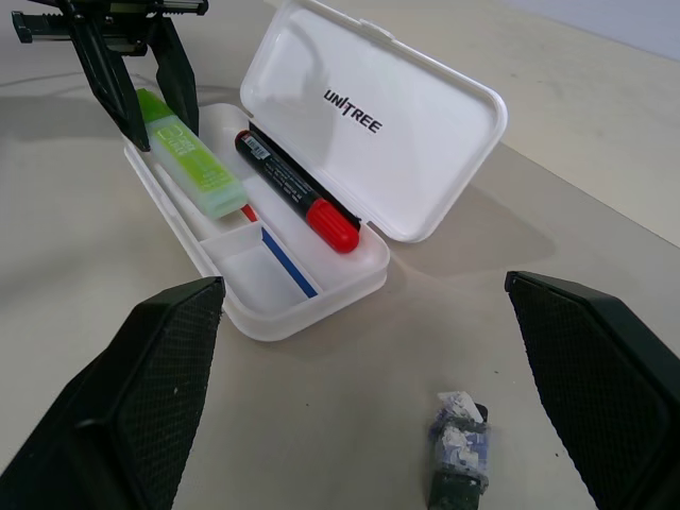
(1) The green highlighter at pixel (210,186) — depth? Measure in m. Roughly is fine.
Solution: 0.21 meters.
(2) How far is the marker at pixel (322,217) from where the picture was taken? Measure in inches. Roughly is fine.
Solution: 9 inches.
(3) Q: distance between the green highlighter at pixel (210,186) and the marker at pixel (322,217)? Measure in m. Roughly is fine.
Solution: 0.06 meters.
